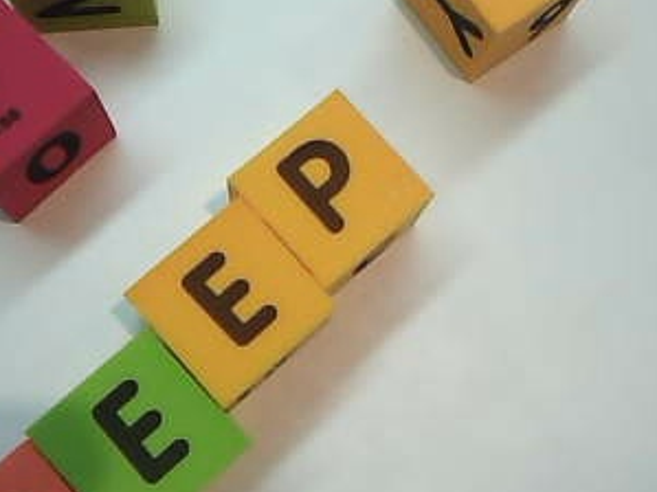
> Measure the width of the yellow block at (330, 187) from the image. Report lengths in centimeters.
4.9 centimeters.
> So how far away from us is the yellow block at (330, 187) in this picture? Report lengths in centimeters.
33.4 centimeters.
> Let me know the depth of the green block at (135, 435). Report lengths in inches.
12.3 inches.
